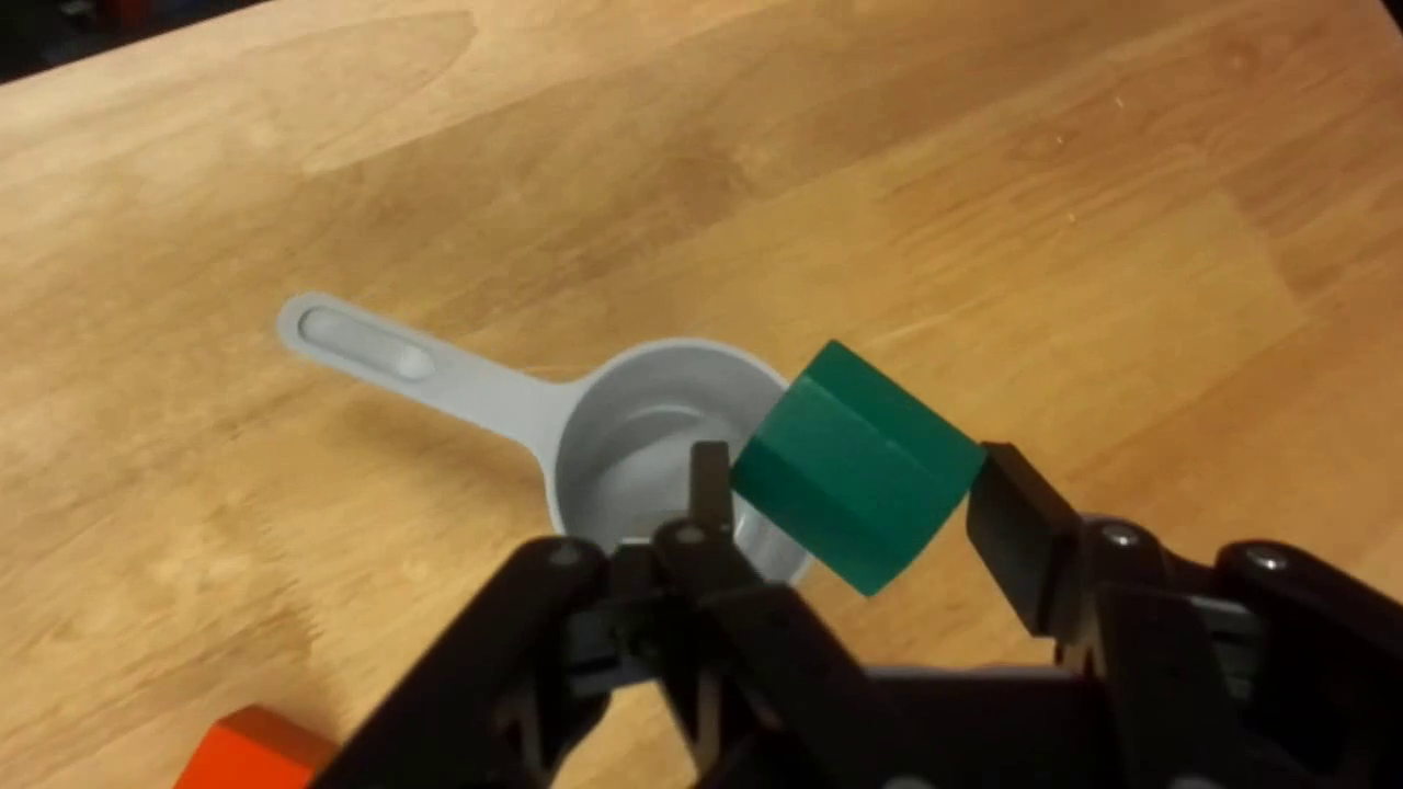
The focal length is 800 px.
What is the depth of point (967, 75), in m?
0.36
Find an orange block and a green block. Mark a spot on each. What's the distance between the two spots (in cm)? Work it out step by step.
Orange block: pixel (252, 757), depth ≈ 23.1 cm
Green block: pixel (866, 470), depth ≈ 15.6 cm
Offset in the image plane ≈ 18.4 cm
Depth offset = 23.1 - 15.6 = 7.5 cm
Straight-line distance = sqrt(offset in the image plane^2 + depth offset^2) = sqrt(18.4^2 + 7.5^2) = 19.9 cm
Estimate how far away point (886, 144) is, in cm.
34.3
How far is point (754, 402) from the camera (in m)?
0.27
